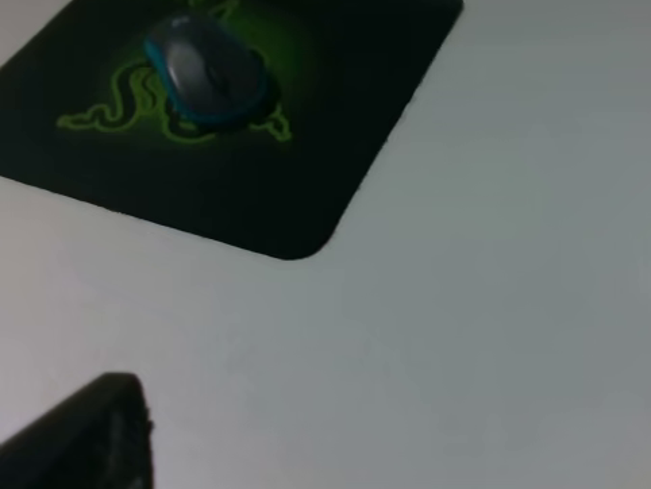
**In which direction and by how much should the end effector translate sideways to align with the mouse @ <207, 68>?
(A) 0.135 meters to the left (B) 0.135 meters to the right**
A

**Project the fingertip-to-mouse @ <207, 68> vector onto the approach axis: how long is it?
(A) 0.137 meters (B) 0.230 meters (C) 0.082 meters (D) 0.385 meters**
D

